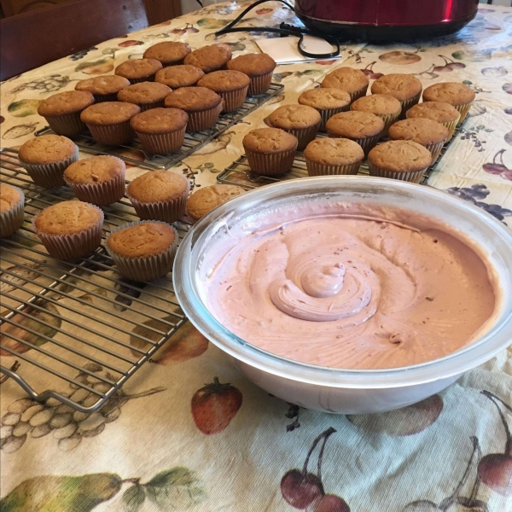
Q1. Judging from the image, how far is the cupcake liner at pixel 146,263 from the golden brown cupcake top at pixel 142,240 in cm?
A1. 2.6 cm

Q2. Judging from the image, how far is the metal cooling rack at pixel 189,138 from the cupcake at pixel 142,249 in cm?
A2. 33.3 cm

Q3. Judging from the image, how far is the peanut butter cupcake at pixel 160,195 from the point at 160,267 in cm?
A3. 10.4 cm

